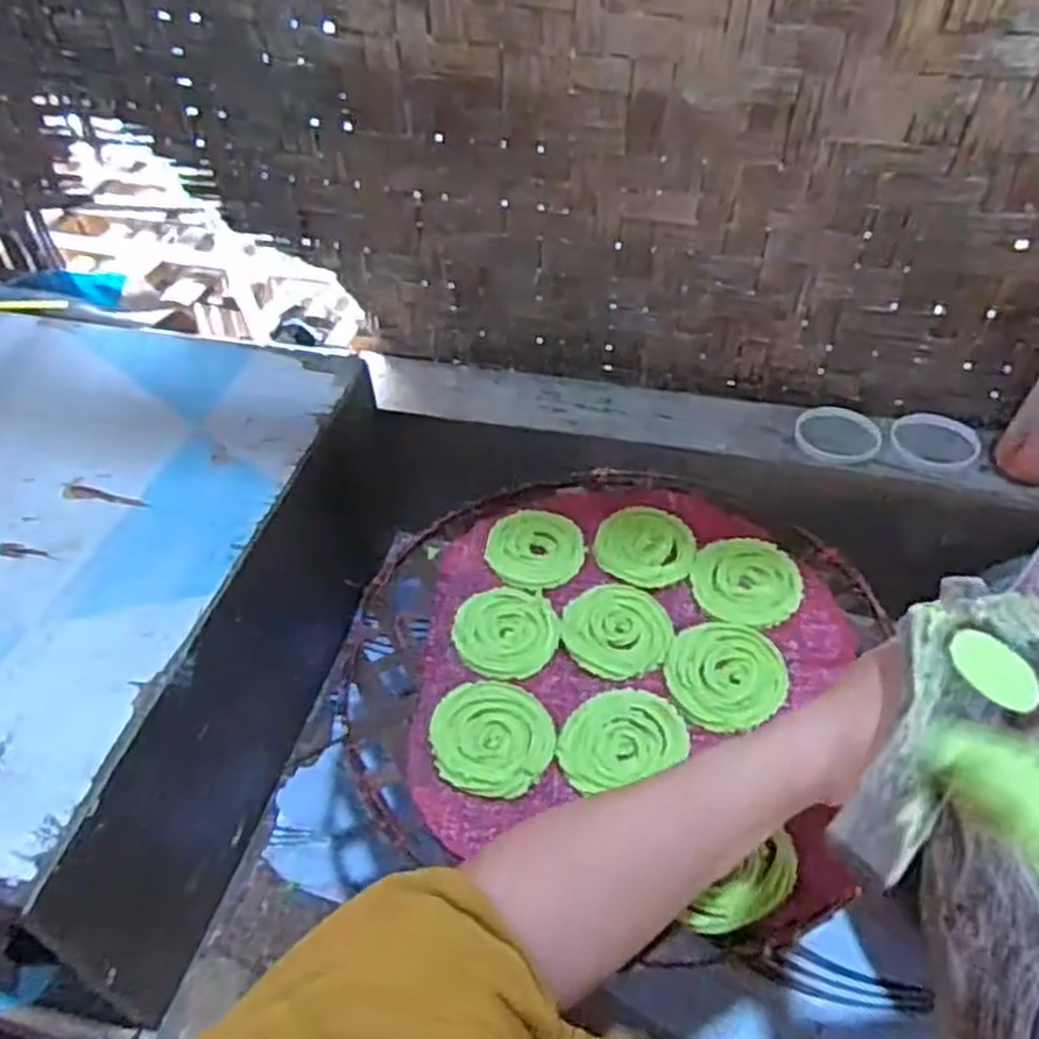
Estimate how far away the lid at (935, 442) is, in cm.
92.1
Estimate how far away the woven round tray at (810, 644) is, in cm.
60.9
